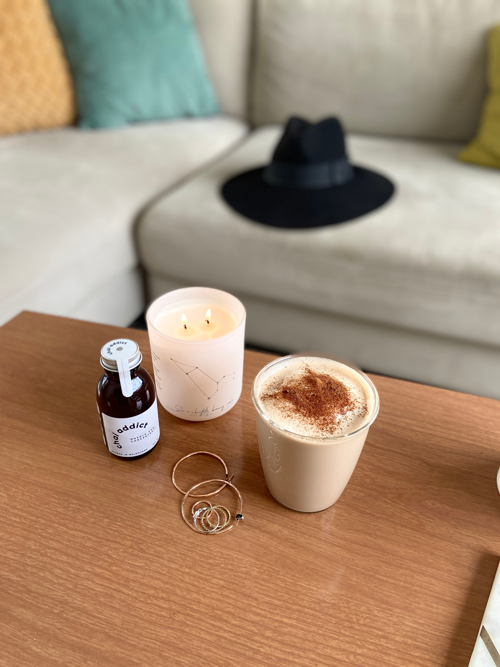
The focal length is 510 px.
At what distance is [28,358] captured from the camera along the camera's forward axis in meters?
0.67

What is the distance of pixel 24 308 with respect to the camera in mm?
1015

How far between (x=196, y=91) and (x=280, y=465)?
1.61 meters

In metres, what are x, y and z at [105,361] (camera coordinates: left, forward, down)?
(0.13, 0.45, 0.02)

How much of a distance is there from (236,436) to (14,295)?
0.62 metres

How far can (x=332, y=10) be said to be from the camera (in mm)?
1552

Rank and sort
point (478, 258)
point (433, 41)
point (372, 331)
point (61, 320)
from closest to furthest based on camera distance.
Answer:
1. point (61, 320)
2. point (478, 258)
3. point (372, 331)
4. point (433, 41)

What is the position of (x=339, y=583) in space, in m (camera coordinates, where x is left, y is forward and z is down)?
(-0.08, 0.43, 0.21)

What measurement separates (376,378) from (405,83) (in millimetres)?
1227

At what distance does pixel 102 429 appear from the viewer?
525 millimetres

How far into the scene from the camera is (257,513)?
486 mm

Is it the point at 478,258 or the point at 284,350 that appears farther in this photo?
the point at 284,350

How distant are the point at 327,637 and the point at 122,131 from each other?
1590 mm

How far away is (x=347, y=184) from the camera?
1279mm

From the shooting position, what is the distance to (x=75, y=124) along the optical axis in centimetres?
170

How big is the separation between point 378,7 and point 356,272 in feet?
3.08

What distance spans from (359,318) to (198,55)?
3.67 ft

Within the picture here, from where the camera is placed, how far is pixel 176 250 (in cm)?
123

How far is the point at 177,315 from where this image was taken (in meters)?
0.57

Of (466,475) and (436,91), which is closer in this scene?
(466,475)

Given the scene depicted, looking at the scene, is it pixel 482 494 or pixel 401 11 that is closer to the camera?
pixel 482 494

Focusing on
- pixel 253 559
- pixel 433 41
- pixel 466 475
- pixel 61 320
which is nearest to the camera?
pixel 253 559

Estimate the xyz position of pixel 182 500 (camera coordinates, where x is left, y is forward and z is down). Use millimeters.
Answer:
(66, 495, 161)
